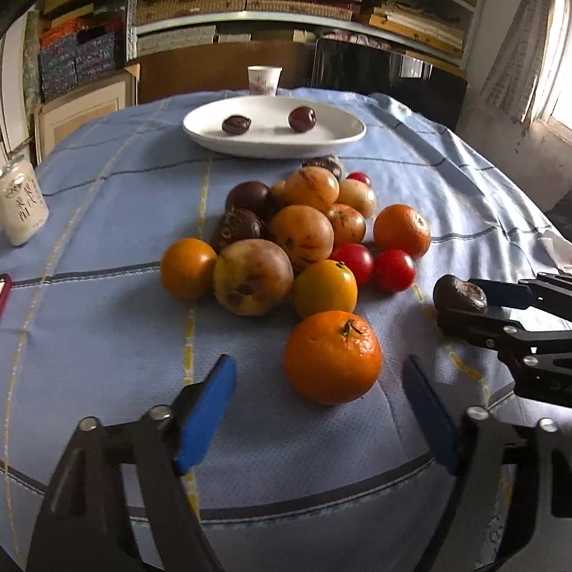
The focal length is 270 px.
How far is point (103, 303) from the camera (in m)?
0.145
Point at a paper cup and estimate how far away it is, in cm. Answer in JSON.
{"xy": [264, 78], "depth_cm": 41.6}
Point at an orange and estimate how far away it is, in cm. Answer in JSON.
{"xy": [333, 358], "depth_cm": 10.8}
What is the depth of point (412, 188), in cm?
30.3
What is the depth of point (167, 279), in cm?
14.0
